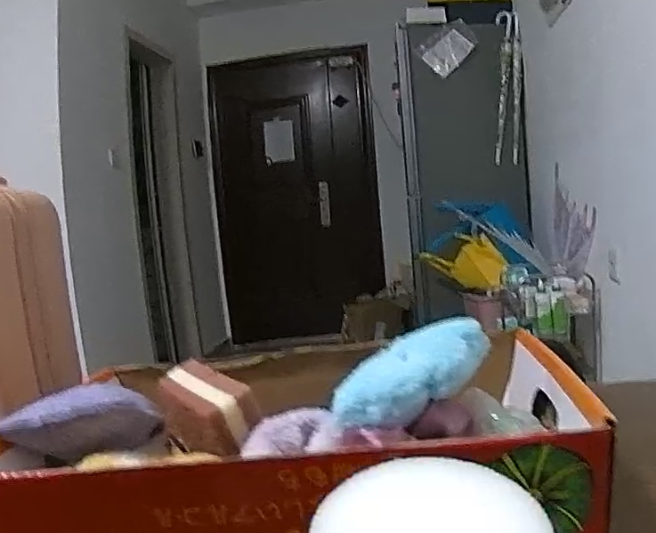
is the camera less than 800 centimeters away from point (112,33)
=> yes
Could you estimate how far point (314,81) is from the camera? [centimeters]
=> 480.9 centimeters
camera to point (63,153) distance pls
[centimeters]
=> 275.0 centimeters
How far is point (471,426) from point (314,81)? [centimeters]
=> 470.6 centimeters
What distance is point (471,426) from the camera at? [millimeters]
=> 343 millimeters
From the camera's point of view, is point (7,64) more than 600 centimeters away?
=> no
